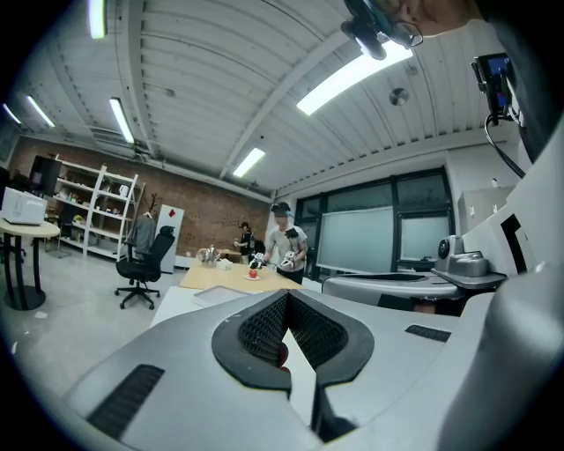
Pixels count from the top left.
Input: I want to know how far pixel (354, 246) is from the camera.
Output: 241.8 centimeters
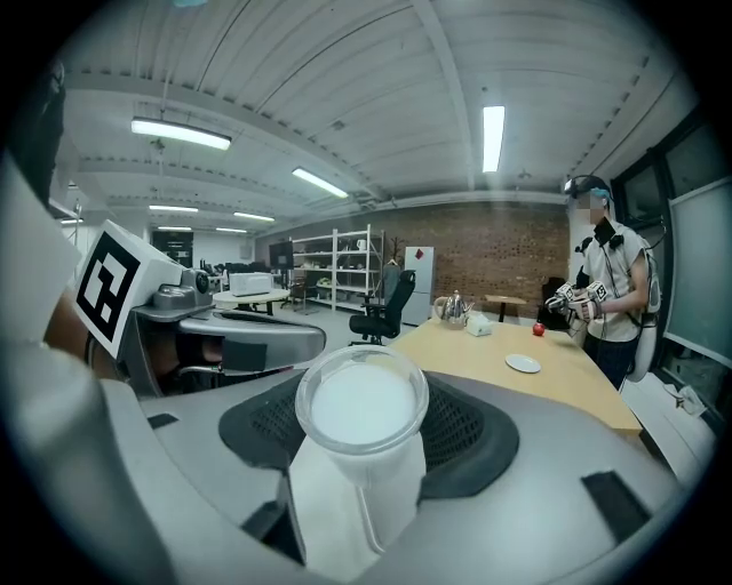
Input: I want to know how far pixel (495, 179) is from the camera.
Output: 240.9 centimeters
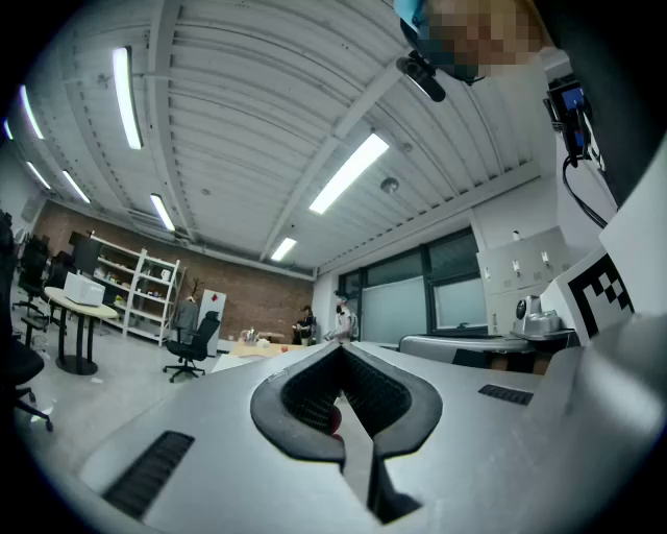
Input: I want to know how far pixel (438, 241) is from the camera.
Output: 245.0 centimeters
